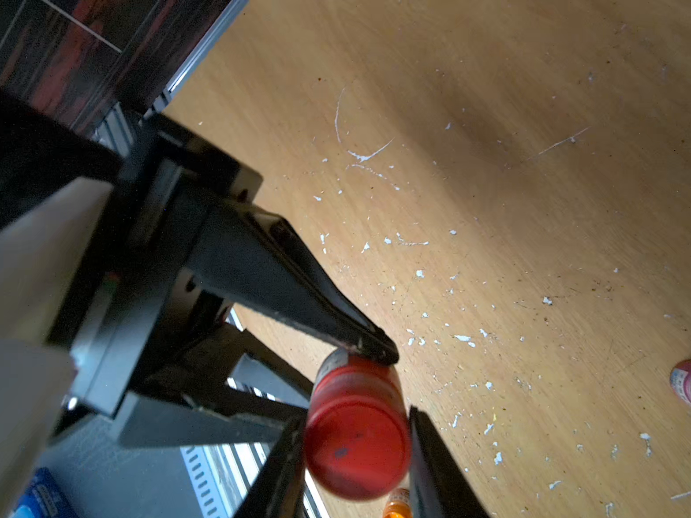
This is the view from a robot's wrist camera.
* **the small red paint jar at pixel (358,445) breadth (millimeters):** 29
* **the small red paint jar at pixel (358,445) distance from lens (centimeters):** 8.2
